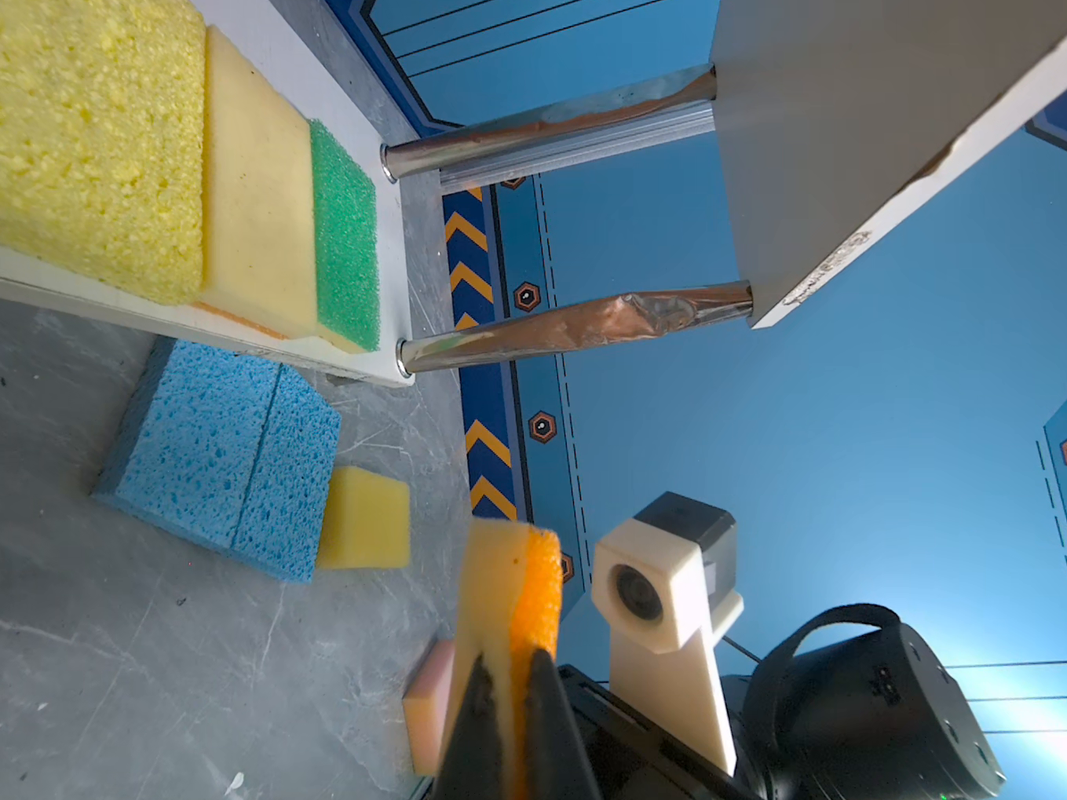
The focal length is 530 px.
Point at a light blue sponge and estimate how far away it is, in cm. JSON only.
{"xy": [278, 534], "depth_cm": 33.1}
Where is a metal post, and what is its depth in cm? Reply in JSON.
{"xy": [655, 111], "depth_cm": 40.7}
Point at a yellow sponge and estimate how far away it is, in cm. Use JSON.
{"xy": [89, 111], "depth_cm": 17.3}
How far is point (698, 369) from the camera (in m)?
0.782
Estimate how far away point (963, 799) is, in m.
0.187
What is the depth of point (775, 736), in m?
0.222
